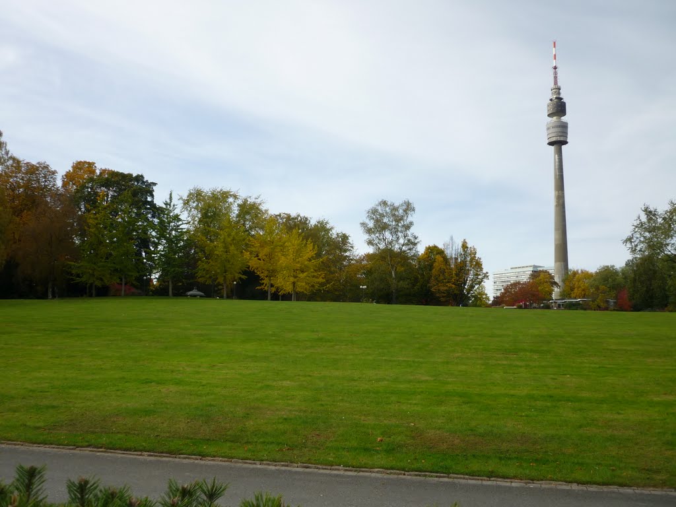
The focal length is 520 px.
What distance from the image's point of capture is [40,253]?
1720 inches

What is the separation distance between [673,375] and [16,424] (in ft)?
54.2

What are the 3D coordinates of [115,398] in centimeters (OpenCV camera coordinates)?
(-509, 332, 1193)

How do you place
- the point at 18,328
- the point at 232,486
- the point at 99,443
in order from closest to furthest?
the point at 232,486, the point at 99,443, the point at 18,328

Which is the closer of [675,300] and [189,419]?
[189,419]

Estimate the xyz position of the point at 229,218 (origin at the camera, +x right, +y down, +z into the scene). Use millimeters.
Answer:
(-11021, -3584, 52844)

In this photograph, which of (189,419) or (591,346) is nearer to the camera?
(189,419)

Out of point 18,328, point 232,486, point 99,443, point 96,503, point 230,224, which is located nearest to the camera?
point 96,503

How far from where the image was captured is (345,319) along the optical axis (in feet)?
91.7

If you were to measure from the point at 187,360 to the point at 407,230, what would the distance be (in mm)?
56552

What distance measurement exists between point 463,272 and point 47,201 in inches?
1919

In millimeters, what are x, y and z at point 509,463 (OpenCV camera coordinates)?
(2800, 3412, 8477)

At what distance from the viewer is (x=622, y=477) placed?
7.90 meters

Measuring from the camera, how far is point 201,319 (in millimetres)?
27344

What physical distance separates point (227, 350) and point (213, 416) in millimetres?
7566

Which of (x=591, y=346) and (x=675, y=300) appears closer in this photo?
(x=591, y=346)

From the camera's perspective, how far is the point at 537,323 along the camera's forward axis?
2725cm

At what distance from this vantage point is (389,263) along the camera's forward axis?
6925cm

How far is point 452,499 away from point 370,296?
62239 mm

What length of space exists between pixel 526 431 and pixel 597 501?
2.79 m

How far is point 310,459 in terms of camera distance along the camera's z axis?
8.53m

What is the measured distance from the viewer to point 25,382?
13.3 meters

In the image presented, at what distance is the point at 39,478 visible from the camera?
3.14 meters
